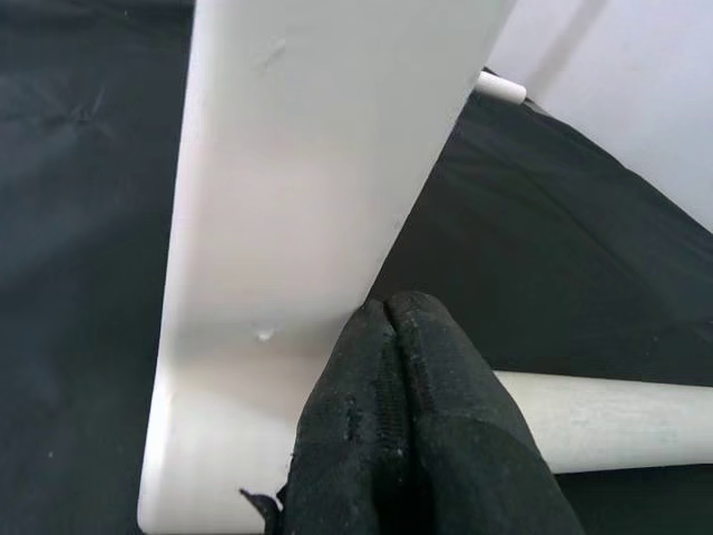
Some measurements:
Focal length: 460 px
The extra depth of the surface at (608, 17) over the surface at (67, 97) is 35.0 centimetres.
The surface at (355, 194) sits 7.4 centimetres from the camera.
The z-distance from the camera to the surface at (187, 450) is 11.1 centimetres.
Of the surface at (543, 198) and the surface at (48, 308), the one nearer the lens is the surface at (48, 308).
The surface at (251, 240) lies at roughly 7.6 centimetres from the camera.
